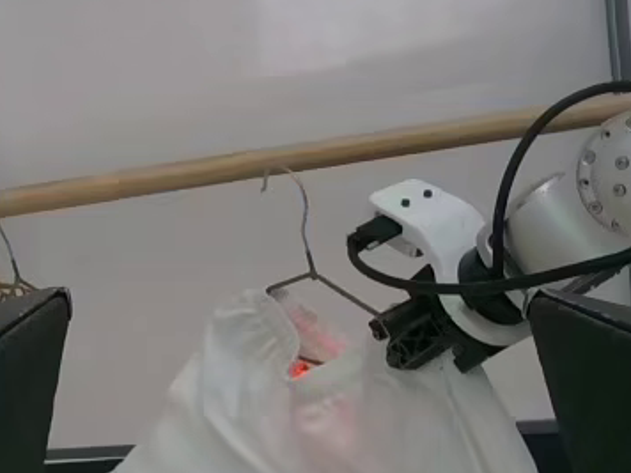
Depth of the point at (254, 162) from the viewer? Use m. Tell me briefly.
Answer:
Close to 0.688 m.
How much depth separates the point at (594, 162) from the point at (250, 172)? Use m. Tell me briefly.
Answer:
Just about 0.356 m.
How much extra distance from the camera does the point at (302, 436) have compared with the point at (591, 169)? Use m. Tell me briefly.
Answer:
Roughly 0.162 m.
